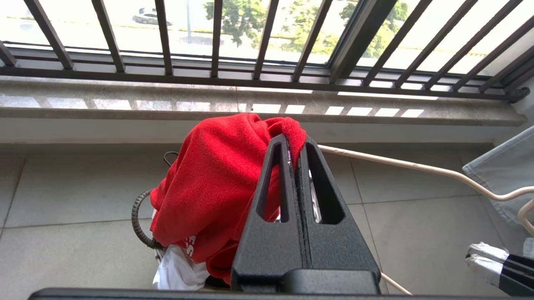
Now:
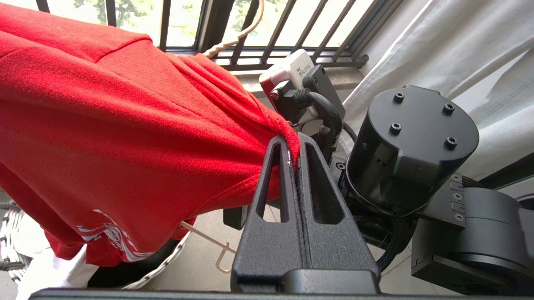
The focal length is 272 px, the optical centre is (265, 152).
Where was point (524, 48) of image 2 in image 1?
out of view
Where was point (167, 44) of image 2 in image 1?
[306, 60]
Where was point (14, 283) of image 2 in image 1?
[156, 262]
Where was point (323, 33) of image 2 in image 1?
[477, 60]
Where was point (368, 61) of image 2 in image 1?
[527, 95]
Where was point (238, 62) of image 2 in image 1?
[371, 84]
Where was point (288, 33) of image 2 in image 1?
[435, 58]
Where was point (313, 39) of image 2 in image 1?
[462, 66]
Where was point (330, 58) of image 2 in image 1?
[477, 88]
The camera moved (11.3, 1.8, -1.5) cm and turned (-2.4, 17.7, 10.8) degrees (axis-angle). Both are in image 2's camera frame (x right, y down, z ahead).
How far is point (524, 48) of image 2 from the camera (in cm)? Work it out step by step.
Same point in image 1: out of view, so can't triangulate
Depth by eye ≈ 49.6 cm
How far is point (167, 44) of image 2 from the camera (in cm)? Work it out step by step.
Same point in image 1: (306, 60)
Lens distortion: small
Corrected for the turn = (306, 60) rotated by (2.4, -17.7, -10.8) degrees = (202, 48)
Parallax in x = 202 - 167 = 35 px
Pixels from centre = 202 - 265 = -63 px
Depth = (focal length · move right - pixels from centre · move ahead) / parallax = (272 · 11.3 - (-63) · (-1.5)) / 35 = (3073.6 - 94.5) / 35 = 2979.1 / 35 = 85.1 cm
